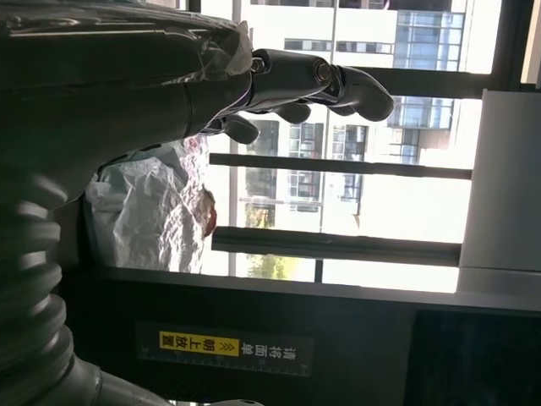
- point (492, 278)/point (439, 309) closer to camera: point (439, 309)
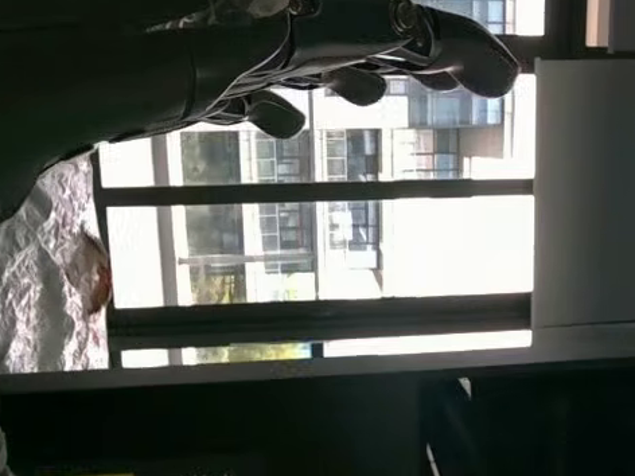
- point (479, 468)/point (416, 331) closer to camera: point (479, 468)
